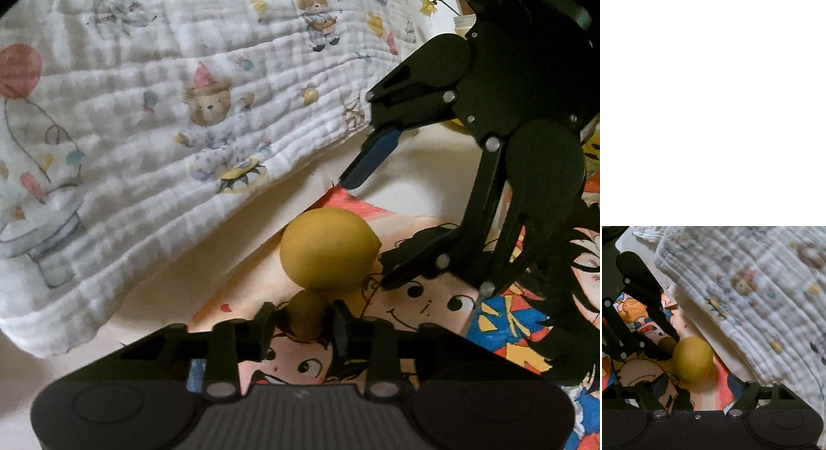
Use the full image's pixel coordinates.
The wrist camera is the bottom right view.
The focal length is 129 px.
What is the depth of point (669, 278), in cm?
25.7
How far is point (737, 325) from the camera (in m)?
0.146
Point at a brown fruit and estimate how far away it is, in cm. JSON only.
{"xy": [666, 344], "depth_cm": 18.1}
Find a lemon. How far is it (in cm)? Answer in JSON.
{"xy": [692, 358], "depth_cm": 15.1}
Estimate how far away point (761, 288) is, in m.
0.115
